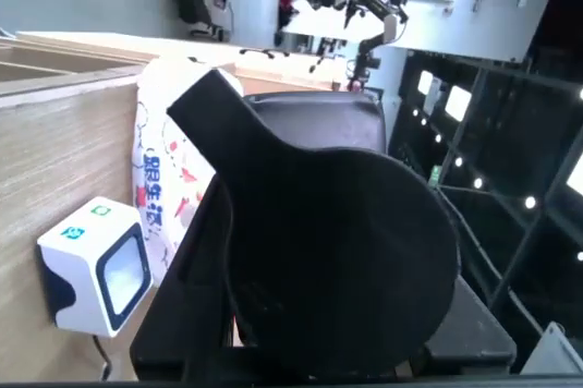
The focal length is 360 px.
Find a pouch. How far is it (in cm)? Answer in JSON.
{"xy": [164, 158], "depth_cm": 43.7}
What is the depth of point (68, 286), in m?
0.33
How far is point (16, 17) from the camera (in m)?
1.07
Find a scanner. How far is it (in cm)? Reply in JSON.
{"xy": [95, 277], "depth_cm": 32.4}
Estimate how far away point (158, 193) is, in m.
0.45
